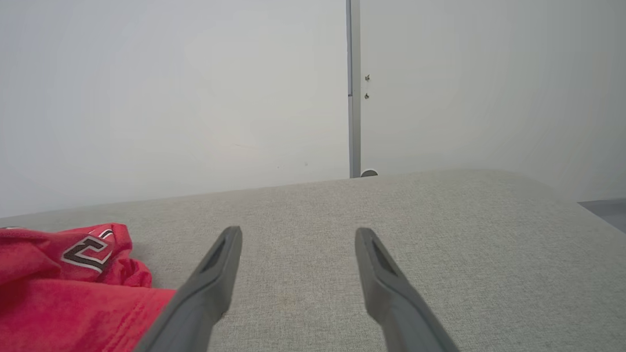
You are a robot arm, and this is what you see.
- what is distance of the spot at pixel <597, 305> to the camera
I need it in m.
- around 0.211 meters
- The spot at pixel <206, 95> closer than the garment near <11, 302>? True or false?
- false
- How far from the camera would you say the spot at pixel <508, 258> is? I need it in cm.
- around 26.1 centimeters
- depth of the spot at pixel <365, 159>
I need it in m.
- around 0.745 meters
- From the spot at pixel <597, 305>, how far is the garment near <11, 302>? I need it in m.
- around 0.395 meters
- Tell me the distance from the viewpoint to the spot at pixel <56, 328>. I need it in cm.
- around 14.2 centimeters
